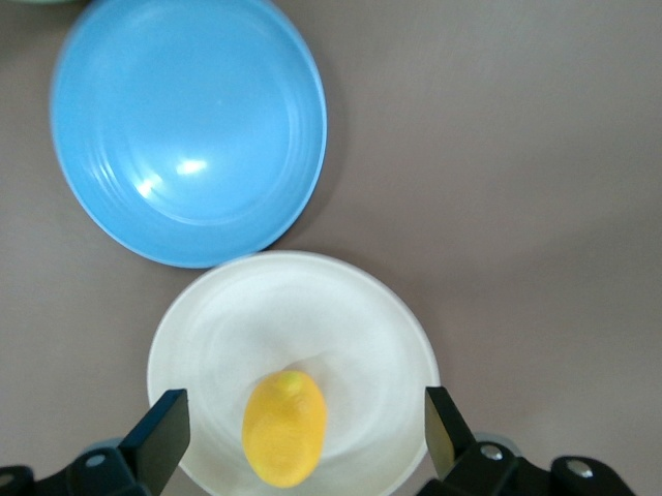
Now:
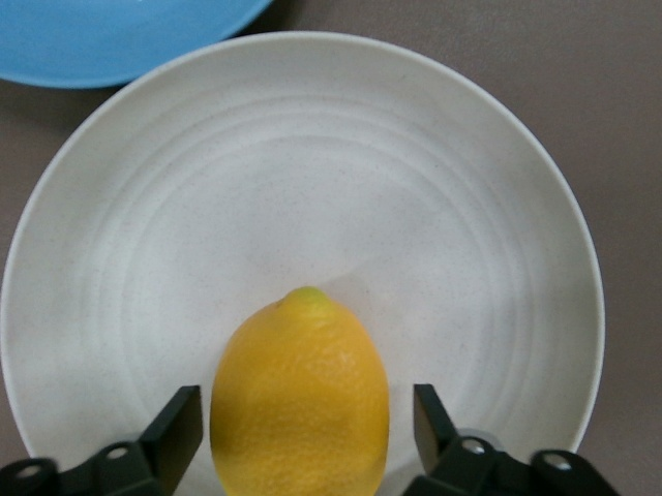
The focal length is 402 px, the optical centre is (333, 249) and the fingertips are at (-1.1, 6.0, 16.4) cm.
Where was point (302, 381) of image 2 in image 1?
[282, 419]
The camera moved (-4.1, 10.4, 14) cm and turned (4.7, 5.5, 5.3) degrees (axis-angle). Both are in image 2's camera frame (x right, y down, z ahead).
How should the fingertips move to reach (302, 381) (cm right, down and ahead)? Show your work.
Same point in image 1: (282, 419)
Lens distortion: small
Without the rotation = (282, 419) rotated by (-4.7, -5.5, -5.3) degrees = (258, 469)
Disparity in y = 469 - 381 = 88 px
Pixels from centre = 469 - 249 = 220 px
Depth = (focal length * move down - pixels from centre * move ahead) / disparity = (402 * 10.4 - 220 * 14) / 88 = (4180.8 - 3080) / 88 = 1100.8 / 88 = 12.5 cm
Right of the camera = (x - centre x) * depth / focal length = (302 - 333) * 12.5 / 402 = -1.0 cm
Down from the camera = (y - centre y) * depth / focal length = (381 - 249) * 12.5 / 402 = 4.1 cm
Offset = (right, down, depth) - fingertips = (-1.0, 4.1, 12.5) - (-1.1, 6.0, 16.4) = (0.1, -1.9, -3.9) cm
Is that point where the fingertips would close? no
